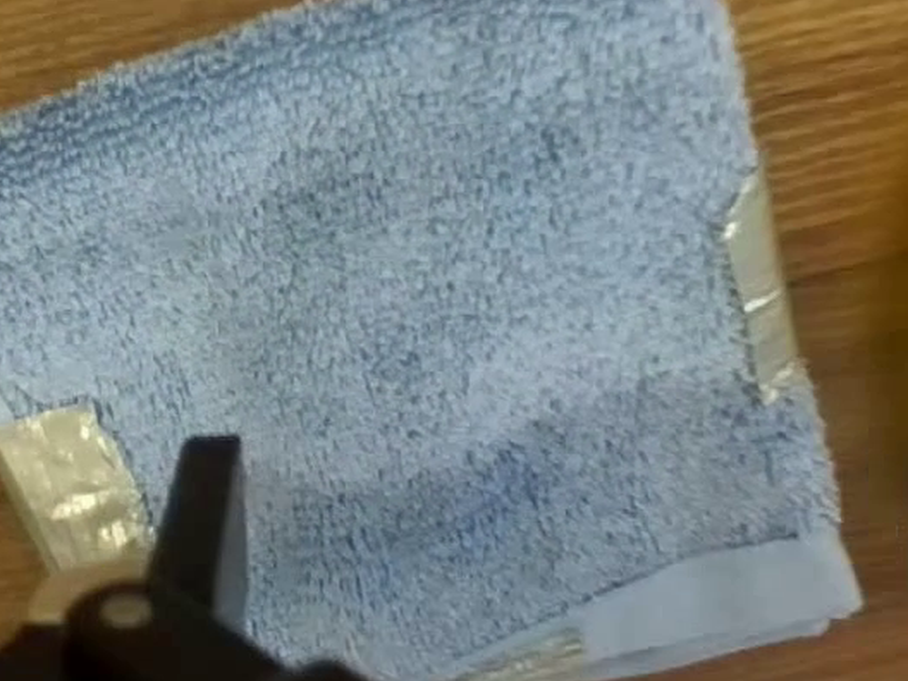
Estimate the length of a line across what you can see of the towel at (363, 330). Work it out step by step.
Physical span ~ 15.3 cm
Endpoints: (260, 17), (475, 670)
Span in the image = sqrt((475 - 260)**2 + (670 - 17)**2) = 687 px
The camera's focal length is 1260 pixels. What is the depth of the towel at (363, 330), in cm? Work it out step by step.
Depth = focal length * physical span / span in the image = 1260 * 15.3 / 687 = 28.1 cm
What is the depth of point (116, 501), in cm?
27.4
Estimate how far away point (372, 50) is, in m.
0.241
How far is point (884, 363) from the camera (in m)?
0.282
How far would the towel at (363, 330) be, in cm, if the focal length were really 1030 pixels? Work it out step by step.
Depth = focal length * physical span / span in the image = 1030 * 15.3 / 687 = 22.9 cm
